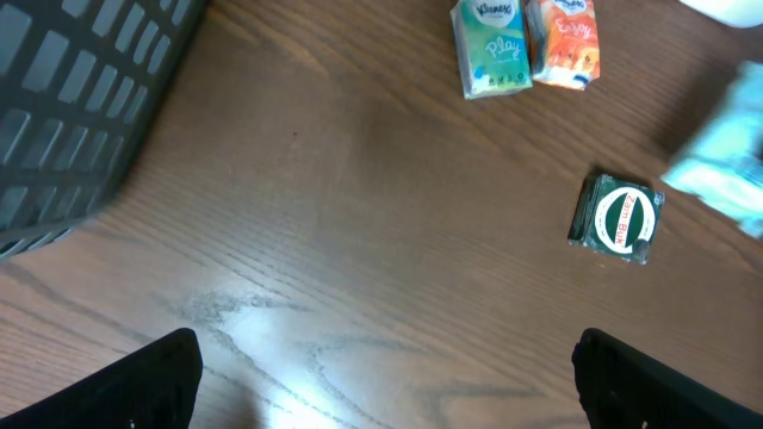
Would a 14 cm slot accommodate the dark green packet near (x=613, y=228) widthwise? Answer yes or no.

Yes

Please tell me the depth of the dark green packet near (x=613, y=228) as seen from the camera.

32.3 cm

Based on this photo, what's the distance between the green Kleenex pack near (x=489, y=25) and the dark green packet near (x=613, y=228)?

19.5 cm

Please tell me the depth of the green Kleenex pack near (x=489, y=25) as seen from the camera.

29.9 cm

